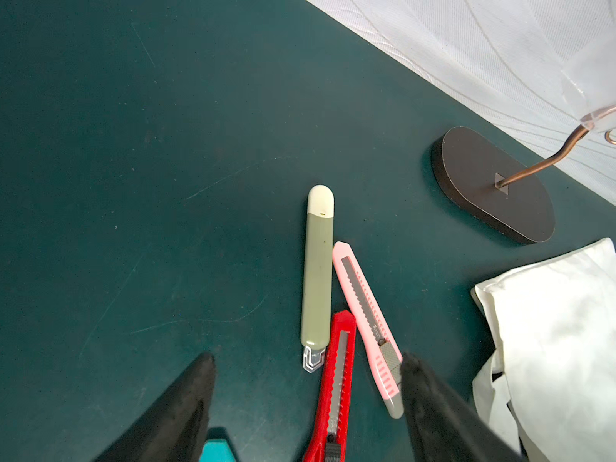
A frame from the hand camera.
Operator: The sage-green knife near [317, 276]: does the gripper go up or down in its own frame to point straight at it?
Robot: down
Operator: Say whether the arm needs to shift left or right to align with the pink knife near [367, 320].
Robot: right
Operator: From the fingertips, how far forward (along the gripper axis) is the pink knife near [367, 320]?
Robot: around 4.8 inches
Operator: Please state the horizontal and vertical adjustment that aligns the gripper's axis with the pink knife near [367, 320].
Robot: right: 2.2 inches, down: 4.0 inches
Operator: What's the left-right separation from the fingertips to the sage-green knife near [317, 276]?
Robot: right: 0.3 inches
